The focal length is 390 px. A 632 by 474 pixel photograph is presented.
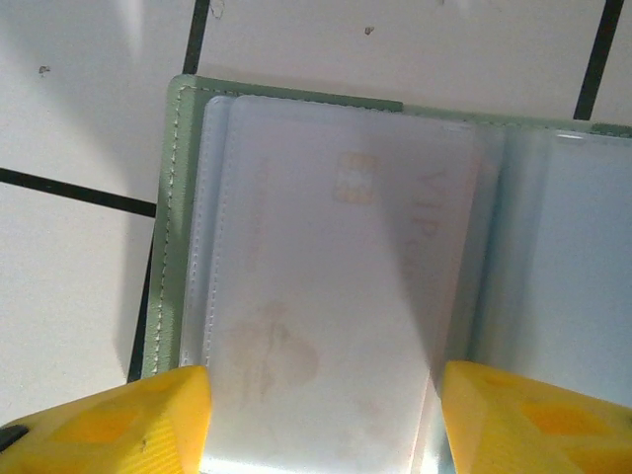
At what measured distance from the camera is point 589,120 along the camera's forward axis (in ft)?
0.309

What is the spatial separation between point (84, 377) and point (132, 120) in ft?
0.247

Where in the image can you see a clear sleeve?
(212, 247)

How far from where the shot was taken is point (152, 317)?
0.334ft

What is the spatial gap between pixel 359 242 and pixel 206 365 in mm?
45

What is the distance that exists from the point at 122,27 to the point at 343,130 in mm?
70

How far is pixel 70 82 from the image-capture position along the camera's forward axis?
107 mm

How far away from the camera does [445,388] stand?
0.091 metres

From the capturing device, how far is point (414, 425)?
3.62 inches

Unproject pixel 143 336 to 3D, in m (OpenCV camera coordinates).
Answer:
(-0.049, 0.027, 0.110)

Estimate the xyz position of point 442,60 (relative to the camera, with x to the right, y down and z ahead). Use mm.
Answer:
(32, -45, 97)

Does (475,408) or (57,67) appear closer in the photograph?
(475,408)

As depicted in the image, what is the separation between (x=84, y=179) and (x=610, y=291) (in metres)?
0.135

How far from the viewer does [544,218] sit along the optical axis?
86 millimetres

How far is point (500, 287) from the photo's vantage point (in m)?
0.087

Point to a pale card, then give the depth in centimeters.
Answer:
(336, 257), 8.8 centimeters

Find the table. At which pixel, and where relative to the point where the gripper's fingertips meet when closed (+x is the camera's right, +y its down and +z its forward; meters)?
[79,296], offset (-0.070, -0.018, 0.018)

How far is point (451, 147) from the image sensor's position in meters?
0.085

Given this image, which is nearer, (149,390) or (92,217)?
(149,390)
